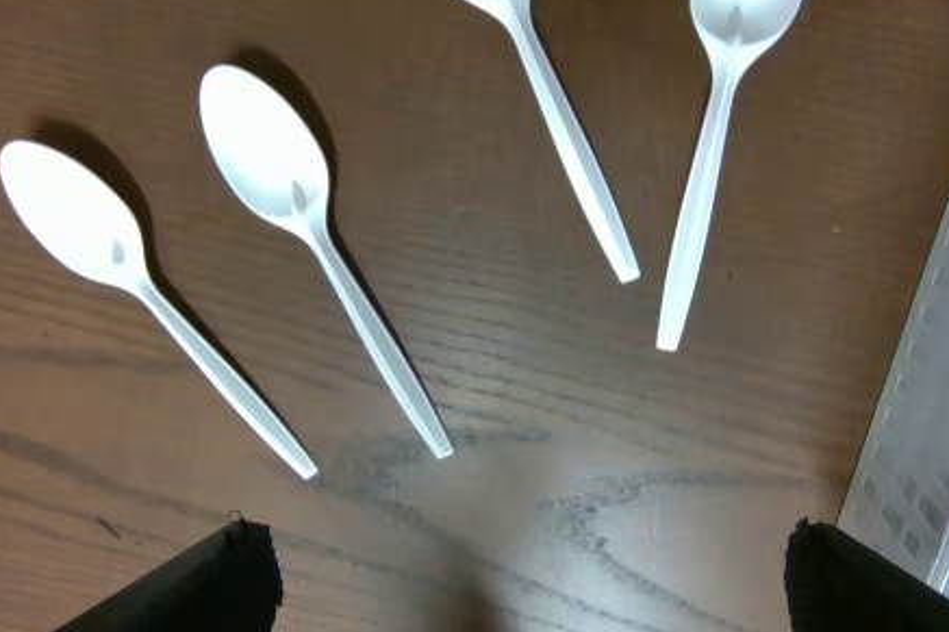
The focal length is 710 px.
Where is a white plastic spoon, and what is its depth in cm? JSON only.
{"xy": [74, 213], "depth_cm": 26.6}
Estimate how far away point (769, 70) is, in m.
0.246
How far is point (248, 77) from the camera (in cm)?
24.5
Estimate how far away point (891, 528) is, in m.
0.234
